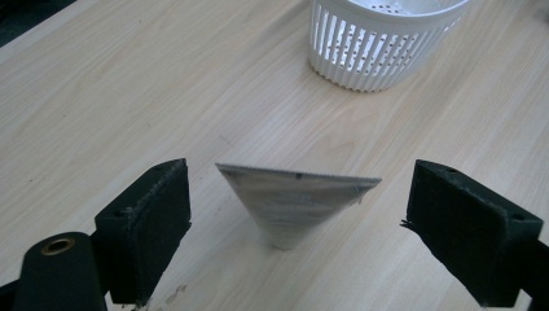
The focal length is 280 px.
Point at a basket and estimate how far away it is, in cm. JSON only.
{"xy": [376, 38], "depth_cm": 21.2}
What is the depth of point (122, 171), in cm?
25.6
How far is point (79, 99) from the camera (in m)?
0.287
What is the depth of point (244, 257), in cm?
22.8
